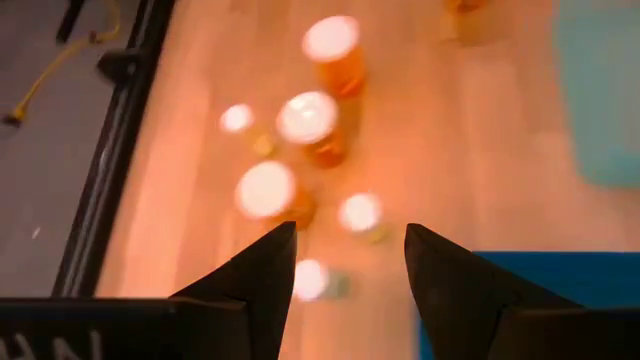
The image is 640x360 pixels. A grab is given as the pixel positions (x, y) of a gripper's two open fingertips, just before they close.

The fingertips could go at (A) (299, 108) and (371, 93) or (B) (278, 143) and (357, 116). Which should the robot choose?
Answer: B

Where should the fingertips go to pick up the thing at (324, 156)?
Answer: [[283, 154], [350, 111]]

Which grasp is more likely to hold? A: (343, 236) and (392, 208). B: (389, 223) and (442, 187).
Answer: A

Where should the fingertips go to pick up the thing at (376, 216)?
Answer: [[343, 242], [394, 206]]

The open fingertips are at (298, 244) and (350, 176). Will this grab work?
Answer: No

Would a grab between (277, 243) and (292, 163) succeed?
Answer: Yes

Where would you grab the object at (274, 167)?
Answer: [[255, 233], [304, 168]]

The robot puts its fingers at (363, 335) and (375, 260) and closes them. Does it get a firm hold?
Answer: No

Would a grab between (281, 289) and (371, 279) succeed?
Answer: Yes

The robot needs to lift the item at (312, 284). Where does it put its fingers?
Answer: [[292, 292], [354, 268]]

